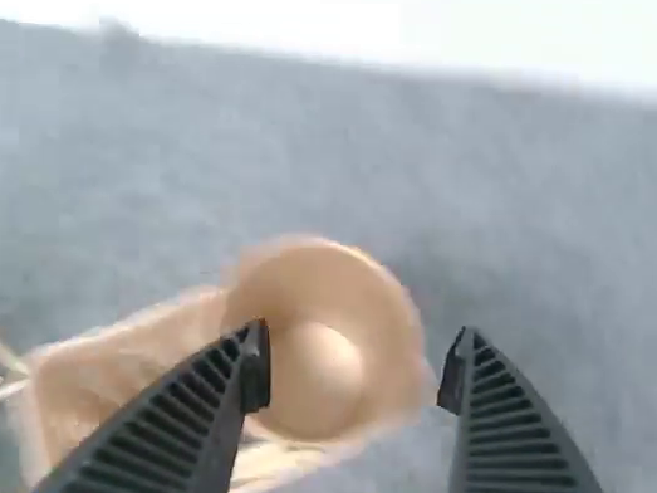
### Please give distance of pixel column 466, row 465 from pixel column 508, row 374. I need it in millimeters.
29

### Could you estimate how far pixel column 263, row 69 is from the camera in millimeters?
476

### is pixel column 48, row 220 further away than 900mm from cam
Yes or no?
no

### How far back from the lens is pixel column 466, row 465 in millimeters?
90

